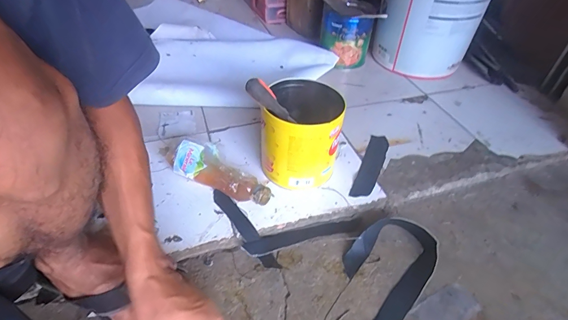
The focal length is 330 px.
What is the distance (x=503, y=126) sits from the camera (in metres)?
0.807

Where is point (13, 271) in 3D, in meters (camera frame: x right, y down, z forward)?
(-0.266, 0.109, 0.322)

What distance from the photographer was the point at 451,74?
96.1 centimetres

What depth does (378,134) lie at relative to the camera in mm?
768

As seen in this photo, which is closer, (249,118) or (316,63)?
(249,118)

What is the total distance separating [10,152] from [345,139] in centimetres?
64.8

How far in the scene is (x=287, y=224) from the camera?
1.900 feet

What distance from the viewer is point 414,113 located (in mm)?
829

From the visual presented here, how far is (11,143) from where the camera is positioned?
0.153 m

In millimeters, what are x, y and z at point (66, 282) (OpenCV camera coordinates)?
(-285, 161, 432)

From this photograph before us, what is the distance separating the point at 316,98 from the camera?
614 millimetres

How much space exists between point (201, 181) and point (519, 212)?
59.9 centimetres

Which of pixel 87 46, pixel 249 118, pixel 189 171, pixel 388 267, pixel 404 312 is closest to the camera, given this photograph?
pixel 87 46

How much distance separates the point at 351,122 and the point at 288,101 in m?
0.220

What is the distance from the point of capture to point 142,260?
361 mm

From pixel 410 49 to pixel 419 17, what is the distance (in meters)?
0.089

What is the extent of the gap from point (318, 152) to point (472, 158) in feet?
1.228

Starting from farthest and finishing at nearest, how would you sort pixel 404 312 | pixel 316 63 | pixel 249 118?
pixel 316 63 → pixel 249 118 → pixel 404 312

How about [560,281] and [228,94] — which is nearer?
[560,281]

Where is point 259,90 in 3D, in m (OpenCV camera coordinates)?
(-0.039, -0.110, 0.520)

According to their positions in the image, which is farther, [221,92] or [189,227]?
[221,92]

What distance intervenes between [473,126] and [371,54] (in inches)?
15.08

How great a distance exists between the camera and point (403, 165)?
2.250 feet
